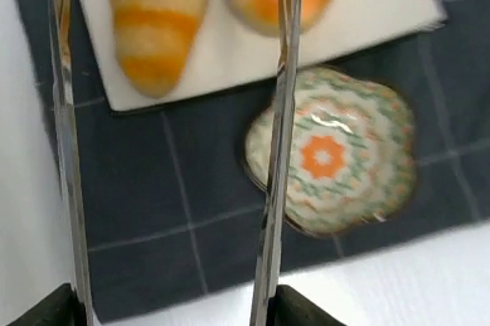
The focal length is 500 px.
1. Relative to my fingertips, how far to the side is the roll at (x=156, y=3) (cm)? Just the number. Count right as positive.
-1.1
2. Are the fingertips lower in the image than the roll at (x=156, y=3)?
Yes
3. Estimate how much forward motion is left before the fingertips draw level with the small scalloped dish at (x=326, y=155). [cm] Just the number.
15.6
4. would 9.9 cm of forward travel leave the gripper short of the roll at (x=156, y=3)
Yes
